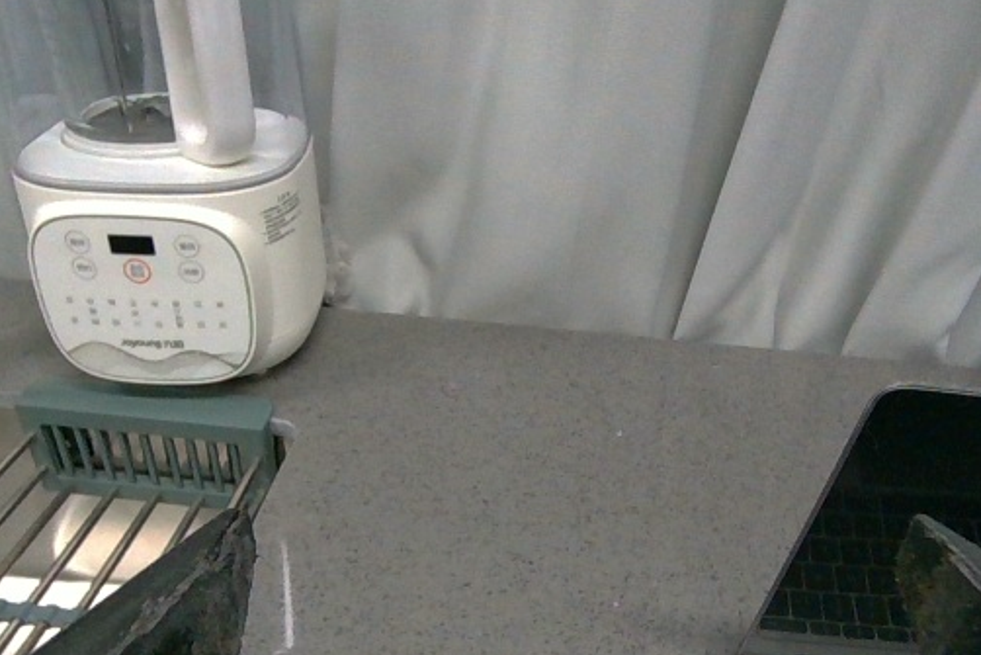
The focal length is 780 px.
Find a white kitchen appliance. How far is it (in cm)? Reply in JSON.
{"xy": [174, 237], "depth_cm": 51.8}
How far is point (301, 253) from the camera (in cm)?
60.0
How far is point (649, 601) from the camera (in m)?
0.46
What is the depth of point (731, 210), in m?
0.65
